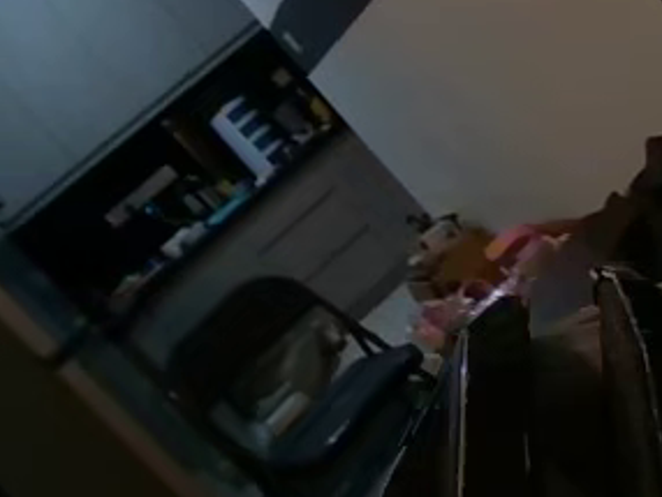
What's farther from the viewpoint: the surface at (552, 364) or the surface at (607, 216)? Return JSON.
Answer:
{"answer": "surface at (607, 216)"}
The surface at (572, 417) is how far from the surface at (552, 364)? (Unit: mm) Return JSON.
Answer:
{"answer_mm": 7}
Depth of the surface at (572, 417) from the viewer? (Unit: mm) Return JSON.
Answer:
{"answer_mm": 96}
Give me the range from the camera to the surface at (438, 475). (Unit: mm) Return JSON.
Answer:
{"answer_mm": 79}
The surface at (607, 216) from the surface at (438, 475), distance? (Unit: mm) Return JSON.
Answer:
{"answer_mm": 486}
